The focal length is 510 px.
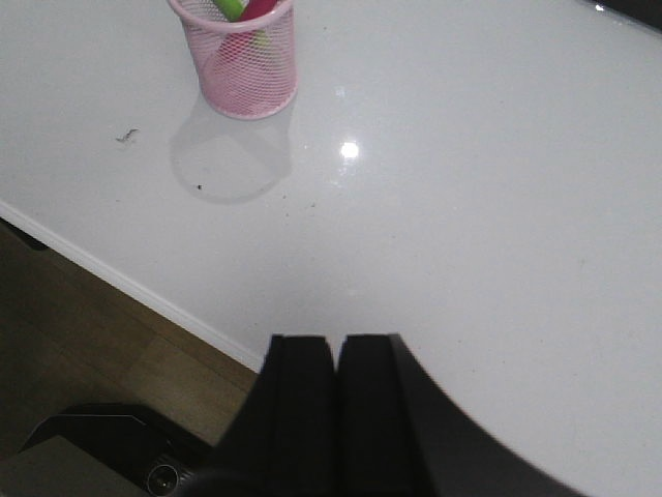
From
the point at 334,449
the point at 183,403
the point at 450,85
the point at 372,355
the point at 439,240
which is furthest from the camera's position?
the point at 183,403

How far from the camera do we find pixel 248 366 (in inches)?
13.29

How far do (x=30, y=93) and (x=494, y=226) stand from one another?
1.261 ft

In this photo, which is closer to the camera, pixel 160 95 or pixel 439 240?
pixel 439 240

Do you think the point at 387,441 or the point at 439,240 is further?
the point at 439,240

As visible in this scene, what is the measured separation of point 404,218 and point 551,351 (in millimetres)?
135

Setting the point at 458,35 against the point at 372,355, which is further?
the point at 458,35

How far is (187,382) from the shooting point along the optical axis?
3.646 ft

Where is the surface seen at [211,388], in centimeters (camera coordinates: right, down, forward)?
(-25.1, 32.9, 110.6)

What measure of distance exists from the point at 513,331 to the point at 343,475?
301 millimetres

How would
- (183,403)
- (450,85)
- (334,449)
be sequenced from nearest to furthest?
1. (334,449)
2. (450,85)
3. (183,403)

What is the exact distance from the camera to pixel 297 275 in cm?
36.2

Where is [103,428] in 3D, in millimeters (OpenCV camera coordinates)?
(-452, 387, 1038)

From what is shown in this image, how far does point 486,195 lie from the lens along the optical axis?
0.392m

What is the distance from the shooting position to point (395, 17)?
46.1 cm

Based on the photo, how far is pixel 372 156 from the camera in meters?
0.403

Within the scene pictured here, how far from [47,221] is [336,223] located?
21.1 cm

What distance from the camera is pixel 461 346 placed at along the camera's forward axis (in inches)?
13.61

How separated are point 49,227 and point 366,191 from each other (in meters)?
0.234

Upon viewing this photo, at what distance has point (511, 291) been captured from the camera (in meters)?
0.362

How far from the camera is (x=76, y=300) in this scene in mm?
1179

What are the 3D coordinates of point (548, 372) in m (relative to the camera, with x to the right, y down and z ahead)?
(0.147, 0.090, 0.340)

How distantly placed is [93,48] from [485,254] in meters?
0.366
